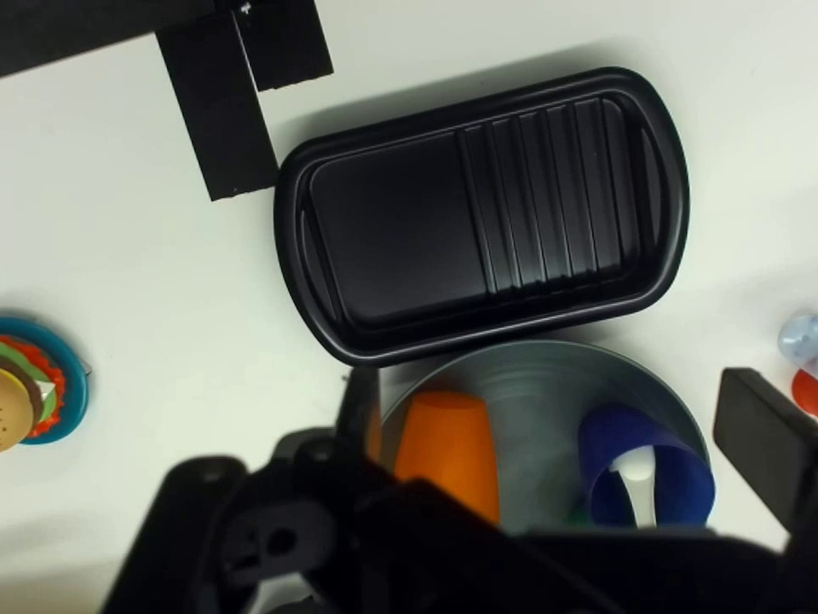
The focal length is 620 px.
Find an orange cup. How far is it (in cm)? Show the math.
Location: (446, 442)
Endpoints: (401, 439), (495, 462)
Apparent span = sqrt((495 - 401)^2 + (462 - 439)^2) = 97 px
Physical span: about 6.4 cm
Distance from the camera = focal length * physical span / apparent span = 620 * 6.4 / 97 = 40.9 cm
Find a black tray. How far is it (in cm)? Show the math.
Location: (480, 216)
Endpoints: (283, 272), (685, 173)
Apparent span = sqrt((685 - 283)^2 + (272 - 173)^2) = 414 px
Physical span: about 25.4 cm
Distance from the camera = focal length * physical span / apparent span = 620 * 25.4 / 414 = 38.0 cm
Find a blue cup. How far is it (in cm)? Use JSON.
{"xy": [616, 429], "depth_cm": 40.2}
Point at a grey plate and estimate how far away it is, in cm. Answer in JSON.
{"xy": [541, 380], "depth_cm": 44.6}
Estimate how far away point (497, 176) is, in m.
0.40
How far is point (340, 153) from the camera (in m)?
0.38
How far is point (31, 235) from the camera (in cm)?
42.6
